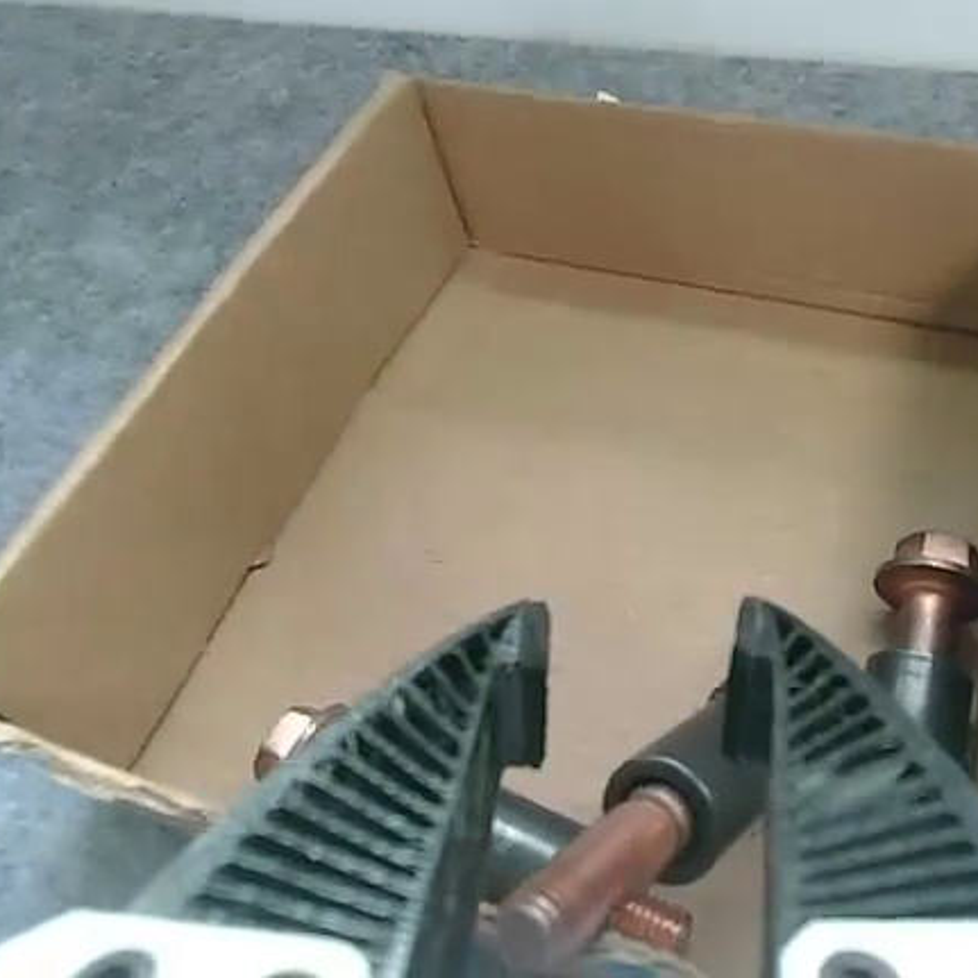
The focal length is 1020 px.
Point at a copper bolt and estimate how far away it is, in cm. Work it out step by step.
Location: (936, 586)
Opposite edges: (918, 535), (953, 645)
Size in pixels = sqrt((953 - 918)^2 + (645 - 535)^2) = 115 px
Physical size ≈ 1.9 cm
Depth = focal length * physical size / size in pixels = 1020 * 1.9 / 115 = 16.9 cm
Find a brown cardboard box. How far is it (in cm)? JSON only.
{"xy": [634, 366], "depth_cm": 23.3}
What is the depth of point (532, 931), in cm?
10.2
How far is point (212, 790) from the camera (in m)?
0.182
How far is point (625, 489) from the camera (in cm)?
21.3
